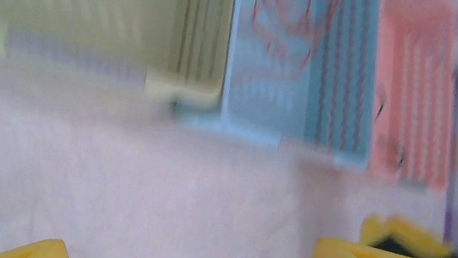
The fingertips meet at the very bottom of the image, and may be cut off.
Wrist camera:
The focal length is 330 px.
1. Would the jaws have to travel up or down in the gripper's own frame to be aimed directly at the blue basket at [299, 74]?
Down.
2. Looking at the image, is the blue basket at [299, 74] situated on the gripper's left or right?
Right.
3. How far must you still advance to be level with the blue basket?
34.0 centimetres.
